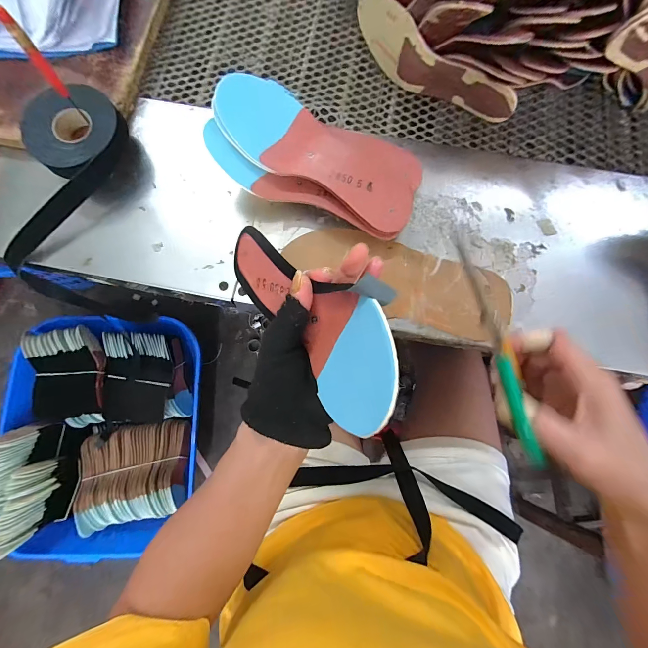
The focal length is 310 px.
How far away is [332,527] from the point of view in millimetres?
335

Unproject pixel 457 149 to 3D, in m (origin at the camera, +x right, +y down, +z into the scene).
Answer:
(0.168, -0.222, 0.386)

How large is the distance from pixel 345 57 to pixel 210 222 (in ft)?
1.013

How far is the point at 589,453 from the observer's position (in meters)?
0.203

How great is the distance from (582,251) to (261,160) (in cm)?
39.9

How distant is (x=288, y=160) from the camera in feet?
1.062

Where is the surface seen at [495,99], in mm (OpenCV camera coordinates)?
(214, -283, 382)

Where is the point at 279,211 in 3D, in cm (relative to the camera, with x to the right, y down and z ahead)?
(-5.3, -13.3, 35.6)

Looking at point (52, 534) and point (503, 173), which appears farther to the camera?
point (52, 534)

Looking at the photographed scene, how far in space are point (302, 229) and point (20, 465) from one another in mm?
981

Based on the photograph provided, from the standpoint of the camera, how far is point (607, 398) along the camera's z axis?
0.214 m

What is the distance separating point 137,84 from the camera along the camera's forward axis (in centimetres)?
37.4

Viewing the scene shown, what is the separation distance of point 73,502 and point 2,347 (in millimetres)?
623

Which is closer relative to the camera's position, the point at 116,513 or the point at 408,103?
the point at 408,103

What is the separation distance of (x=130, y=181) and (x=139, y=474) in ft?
2.537

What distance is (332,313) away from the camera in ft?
0.721

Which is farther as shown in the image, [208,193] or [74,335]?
[74,335]

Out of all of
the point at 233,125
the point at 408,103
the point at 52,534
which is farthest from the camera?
the point at 52,534

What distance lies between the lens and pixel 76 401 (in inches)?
33.86

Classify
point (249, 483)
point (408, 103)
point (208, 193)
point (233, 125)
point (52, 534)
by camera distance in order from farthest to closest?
point (52, 534) > point (408, 103) > point (208, 193) > point (233, 125) > point (249, 483)

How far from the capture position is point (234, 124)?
30.2 cm

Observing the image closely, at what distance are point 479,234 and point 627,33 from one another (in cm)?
20.1

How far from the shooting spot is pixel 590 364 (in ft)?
0.728
